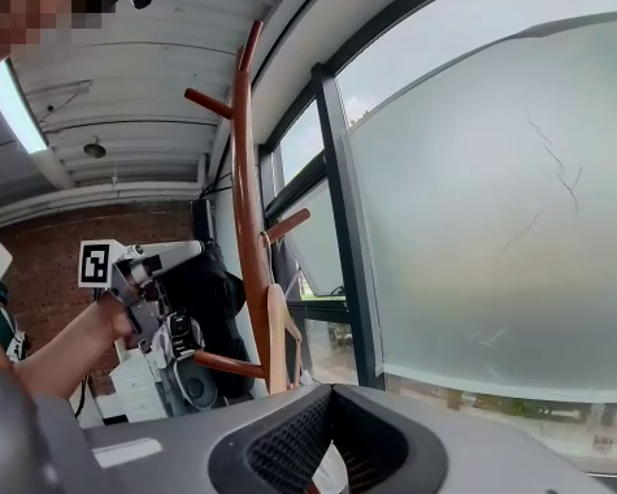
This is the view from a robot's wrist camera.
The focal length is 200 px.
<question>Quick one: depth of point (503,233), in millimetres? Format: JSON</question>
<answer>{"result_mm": 443}</answer>
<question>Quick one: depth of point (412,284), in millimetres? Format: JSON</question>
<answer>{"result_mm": 727}</answer>
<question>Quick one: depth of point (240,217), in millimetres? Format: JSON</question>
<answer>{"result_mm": 266}</answer>
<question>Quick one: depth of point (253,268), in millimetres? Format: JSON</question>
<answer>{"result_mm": 254}</answer>
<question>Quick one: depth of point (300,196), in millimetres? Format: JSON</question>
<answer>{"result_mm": 1388}</answer>
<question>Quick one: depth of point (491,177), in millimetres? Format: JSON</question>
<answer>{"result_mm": 470}</answer>
